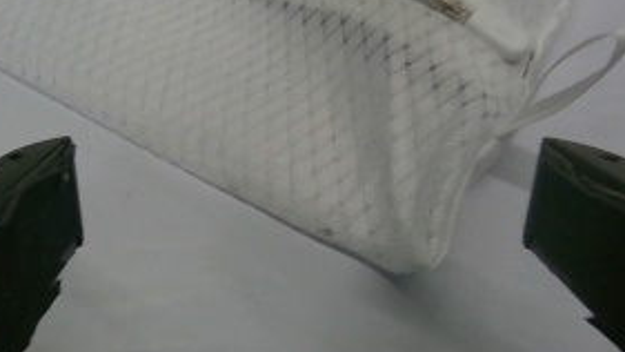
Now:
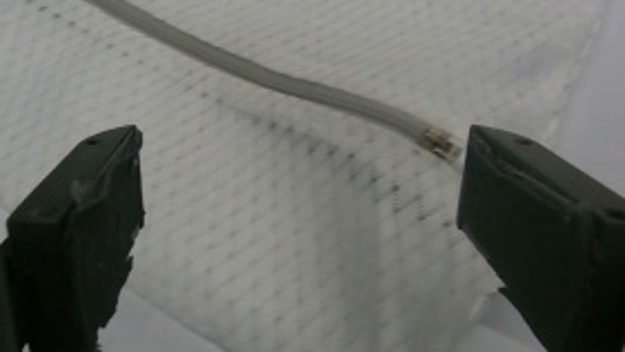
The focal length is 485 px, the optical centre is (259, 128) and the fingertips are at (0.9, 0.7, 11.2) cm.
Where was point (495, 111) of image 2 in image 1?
out of view
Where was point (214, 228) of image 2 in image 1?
[229, 92]
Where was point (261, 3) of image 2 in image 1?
out of view
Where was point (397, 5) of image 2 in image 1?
out of view
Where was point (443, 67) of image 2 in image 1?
out of view
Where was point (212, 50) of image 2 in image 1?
out of view
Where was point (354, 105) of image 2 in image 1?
out of view
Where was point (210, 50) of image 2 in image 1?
out of view
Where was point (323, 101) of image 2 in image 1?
out of view
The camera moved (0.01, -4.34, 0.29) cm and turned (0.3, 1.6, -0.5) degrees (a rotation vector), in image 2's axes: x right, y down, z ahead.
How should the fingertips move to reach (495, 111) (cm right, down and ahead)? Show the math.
Same point in image 1: out of view, so can't triangulate
Depth: about 17.3 cm
Right of the camera = (x - centre x) * depth / focal length = (495 - 259) * 17.3 / 485 = 8.4 cm
Down from the camera = (y - centre y) * depth / focal length = (111 - 128) * 17.3 / 485 = -0.6 cm
From the fingertips = (right, down, depth) - fingertips = (8.4, -0.6, 17.3) - (0.9, 0.7, 11.2) = (7.5, -1.3, 6.1) cm
If I closed now, would that point be between the fingertips? no
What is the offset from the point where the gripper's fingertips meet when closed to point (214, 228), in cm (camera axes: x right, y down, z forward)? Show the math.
Same point in image 1: (229, 92)
Lens distortion: small
Without the rotation = (229, 92) rotated by (-0.3, -1.6, 0.5) degrees = (216, 94)
Shift in y = 94 - 228 = -134 px
Pixels from centre = 94 - 128 = -34 px
Depth = (focal length * move down - pixels from centre * move ahead) / shift = (485 * (-4.34) - (-34) * 0.29) / (-134) = (-2104.9 - (-9.86)) / (-134) = -2095.04 / (-134) = 15.6 cm
Right of the camera = (x - centre x) * depth / focal length = (214 - 259) * 15.6 / 485 = -1.4 cm
Down from the camera = (y - centre y) * depth / focal length = (228 - 128) * 15.6 / 485 = 3.2 cm
From the fingertips = (right, down, depth) - fingertips = (-1.4, 3.2, 15.6) - (0.9, 0.7, 11.2) = (-2.3, 2.5, 4.4) cm
If I closed now, would that point be between the fingertips? no
